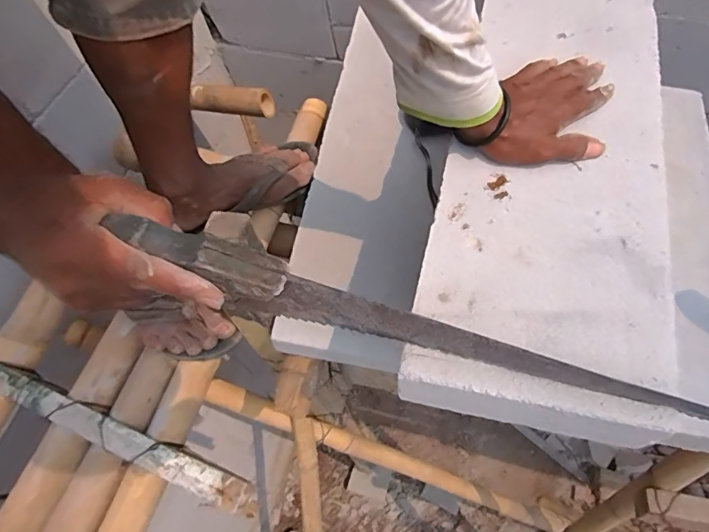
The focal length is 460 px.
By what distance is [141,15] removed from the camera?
0.468 meters

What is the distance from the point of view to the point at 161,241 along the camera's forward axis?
0.976 ft

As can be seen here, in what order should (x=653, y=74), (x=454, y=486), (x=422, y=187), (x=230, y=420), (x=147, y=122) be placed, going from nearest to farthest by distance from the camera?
1. (x=653, y=74)
2. (x=147, y=122)
3. (x=422, y=187)
4. (x=454, y=486)
5. (x=230, y=420)

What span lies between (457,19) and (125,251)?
0.259 metres

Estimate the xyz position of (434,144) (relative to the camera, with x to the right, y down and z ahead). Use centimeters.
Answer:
(12.4, -18.4, 69.3)

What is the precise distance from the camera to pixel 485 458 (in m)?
2.599

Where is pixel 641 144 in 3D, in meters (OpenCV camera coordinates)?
(0.272, -0.115, 0.408)

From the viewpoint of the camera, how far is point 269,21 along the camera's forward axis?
1.202 meters

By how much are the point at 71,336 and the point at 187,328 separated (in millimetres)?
464

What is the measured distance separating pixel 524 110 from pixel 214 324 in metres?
0.460

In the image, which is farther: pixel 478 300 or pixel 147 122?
pixel 147 122

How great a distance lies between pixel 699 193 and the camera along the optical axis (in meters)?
0.659

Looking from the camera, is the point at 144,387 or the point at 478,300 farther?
the point at 144,387

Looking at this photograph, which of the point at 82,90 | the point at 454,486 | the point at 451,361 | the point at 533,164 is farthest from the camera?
the point at 454,486

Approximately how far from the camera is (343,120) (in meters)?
0.718

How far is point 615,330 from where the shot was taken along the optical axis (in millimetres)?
325

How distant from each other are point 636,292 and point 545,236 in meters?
0.083

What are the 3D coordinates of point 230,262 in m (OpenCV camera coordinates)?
(-0.072, -0.002, 0.289)

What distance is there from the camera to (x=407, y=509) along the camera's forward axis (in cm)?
256.1

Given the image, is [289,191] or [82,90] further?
[82,90]

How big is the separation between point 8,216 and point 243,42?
43.96 inches

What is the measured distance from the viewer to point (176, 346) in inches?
24.87

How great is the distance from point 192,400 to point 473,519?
244.9 centimetres
